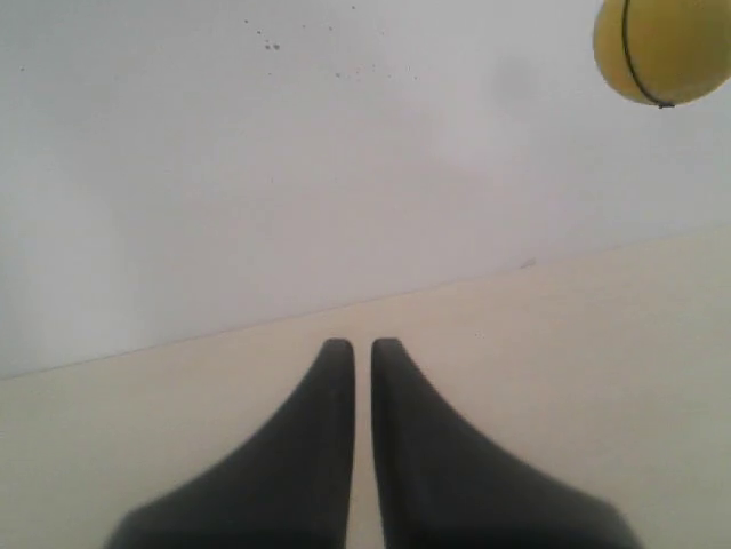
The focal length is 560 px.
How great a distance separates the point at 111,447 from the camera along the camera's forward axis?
0.512m

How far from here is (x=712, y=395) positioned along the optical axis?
0.460m

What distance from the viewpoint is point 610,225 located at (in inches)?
29.36

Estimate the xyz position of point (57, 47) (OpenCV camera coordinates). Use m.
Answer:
(-0.303, -0.200, 0.564)

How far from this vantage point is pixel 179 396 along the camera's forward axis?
0.581 meters

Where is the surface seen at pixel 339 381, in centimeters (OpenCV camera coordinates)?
(-0.4, 2.1, 9.1)

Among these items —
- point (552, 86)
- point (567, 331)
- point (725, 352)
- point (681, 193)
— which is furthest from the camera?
point (681, 193)

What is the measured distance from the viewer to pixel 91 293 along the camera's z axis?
2.152 ft

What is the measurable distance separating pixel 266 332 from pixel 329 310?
3.33 inches

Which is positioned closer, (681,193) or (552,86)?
(552,86)

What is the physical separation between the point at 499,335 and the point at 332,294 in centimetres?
22.2

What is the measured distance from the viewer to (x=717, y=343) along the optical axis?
0.526 meters

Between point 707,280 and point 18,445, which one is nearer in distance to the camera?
point 18,445

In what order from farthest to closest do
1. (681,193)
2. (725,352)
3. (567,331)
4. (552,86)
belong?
(681,193) > (552,86) > (567,331) > (725,352)

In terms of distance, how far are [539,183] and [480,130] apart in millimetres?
107

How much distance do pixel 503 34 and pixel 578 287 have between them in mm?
306

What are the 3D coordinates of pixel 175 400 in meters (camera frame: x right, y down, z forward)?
(-0.190, 0.153, 0.572)

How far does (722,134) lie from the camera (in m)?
0.720

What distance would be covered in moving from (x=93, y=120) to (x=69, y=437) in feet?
1.040

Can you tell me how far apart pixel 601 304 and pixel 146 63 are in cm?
55.1

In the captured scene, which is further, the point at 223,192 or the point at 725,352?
the point at 223,192

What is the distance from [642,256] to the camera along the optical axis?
73.0cm

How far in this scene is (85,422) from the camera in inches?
21.92
